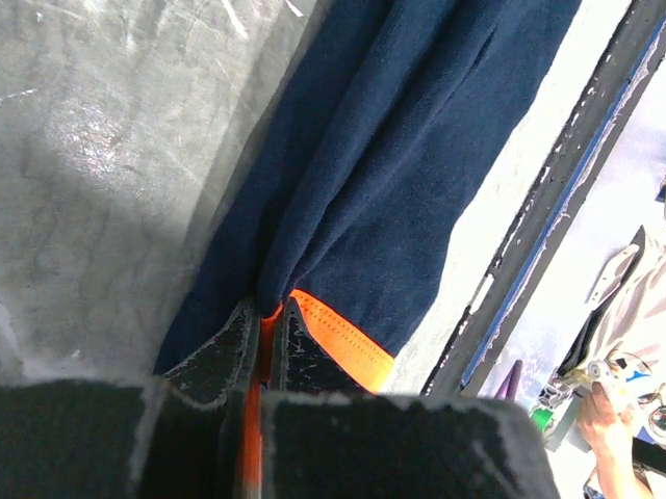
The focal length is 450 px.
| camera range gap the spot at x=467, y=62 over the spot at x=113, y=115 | 5.3 centimeters |
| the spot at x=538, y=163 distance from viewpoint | 30.2 centimeters |
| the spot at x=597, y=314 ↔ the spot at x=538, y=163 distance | 83.9 centimeters |
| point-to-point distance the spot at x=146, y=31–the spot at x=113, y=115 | 1.9 centimeters |
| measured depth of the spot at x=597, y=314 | 99.8 centimeters |
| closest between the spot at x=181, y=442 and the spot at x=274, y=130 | The spot at x=181, y=442 |
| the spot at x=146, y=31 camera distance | 9.3 centimeters |
